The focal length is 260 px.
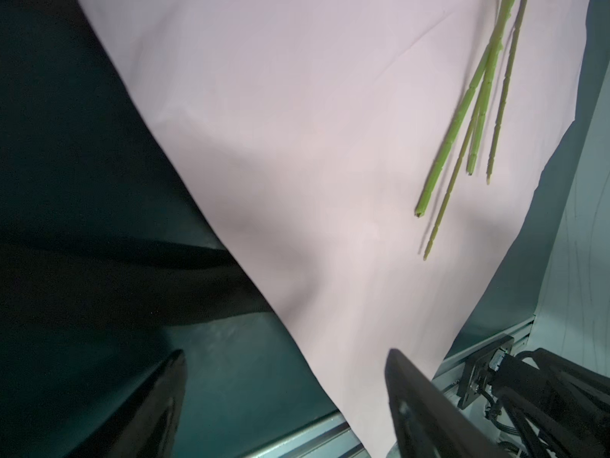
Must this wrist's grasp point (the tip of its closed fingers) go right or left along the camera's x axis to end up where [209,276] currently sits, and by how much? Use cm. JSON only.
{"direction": "left", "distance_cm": 2.8}

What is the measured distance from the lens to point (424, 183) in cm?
17.1

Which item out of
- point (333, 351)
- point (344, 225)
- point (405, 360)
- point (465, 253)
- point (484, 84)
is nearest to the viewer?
point (405, 360)

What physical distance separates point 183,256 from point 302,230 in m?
0.049

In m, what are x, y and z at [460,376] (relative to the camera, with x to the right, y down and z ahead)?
(0.195, 0.173, 0.343)

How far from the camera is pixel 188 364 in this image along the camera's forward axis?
0.097 m

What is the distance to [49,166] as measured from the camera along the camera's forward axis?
60 millimetres

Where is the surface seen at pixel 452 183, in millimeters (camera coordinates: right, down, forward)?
(107, -32, 195)

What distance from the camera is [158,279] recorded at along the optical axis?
0.268 feet

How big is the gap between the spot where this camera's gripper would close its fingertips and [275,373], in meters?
0.039

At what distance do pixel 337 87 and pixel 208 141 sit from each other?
5.7 cm

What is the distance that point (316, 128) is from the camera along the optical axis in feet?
0.337

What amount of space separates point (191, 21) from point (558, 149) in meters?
0.480

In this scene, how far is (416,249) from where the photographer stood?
187 millimetres

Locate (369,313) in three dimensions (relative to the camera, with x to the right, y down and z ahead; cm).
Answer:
(4.0, 5.0, 16.7)

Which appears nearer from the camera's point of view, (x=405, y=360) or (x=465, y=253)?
(x=405, y=360)

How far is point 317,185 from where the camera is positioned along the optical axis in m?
0.111

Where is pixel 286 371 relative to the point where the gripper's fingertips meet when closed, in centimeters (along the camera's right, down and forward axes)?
(-0.2, 2.0, 3.9)

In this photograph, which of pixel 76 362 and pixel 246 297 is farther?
pixel 246 297

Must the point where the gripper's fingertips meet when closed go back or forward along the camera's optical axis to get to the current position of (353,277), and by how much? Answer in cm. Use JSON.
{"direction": "forward", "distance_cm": 5.0}

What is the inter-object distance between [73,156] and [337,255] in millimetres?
108

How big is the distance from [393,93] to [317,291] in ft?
0.321

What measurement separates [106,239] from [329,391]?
0.481 feet

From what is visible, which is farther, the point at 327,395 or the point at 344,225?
the point at 327,395

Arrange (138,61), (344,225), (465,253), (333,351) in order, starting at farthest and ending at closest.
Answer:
1. (465,253)
2. (333,351)
3. (344,225)
4. (138,61)

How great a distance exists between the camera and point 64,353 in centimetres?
7.1

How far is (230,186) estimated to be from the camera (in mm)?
88
